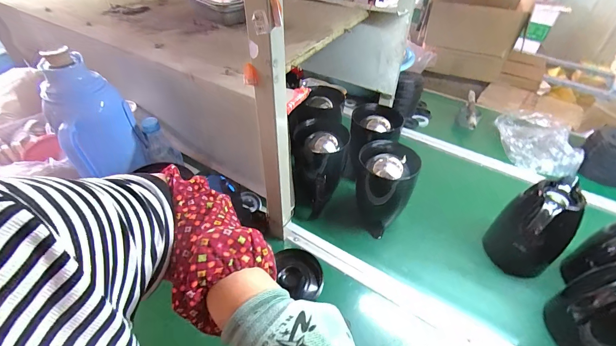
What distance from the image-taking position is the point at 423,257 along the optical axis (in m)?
0.666

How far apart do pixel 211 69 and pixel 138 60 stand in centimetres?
20.4

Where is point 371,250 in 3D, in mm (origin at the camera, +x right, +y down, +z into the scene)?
(147, 178, 694)

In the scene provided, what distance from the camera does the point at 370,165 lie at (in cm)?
65.4

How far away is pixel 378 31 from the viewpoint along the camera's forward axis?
2.782 ft

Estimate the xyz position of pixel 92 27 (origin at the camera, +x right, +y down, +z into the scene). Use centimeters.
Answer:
(-55.1, -37.2, 78.8)

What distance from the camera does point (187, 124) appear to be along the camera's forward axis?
730mm

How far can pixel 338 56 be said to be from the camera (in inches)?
39.31

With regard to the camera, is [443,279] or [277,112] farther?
[443,279]

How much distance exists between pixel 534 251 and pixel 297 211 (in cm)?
51.4

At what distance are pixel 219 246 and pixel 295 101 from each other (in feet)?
0.939

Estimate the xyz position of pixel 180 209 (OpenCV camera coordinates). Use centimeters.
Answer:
(-13.8, 4.0, 33.4)

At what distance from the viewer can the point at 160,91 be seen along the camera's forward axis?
69.8cm

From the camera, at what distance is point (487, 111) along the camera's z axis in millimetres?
1090

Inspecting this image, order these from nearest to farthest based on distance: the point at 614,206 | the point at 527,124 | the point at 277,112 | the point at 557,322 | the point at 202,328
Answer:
the point at 202,328
the point at 277,112
the point at 557,322
the point at 614,206
the point at 527,124

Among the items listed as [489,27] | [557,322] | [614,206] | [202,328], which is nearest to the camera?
[202,328]

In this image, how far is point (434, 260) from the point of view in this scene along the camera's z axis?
2.179 feet

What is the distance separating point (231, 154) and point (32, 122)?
56.5cm

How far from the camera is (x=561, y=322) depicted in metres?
0.547

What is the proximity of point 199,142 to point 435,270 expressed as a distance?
2.041 ft

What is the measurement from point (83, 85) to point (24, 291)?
47.6 cm

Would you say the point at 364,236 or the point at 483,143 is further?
the point at 483,143

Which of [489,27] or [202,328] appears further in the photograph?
[489,27]
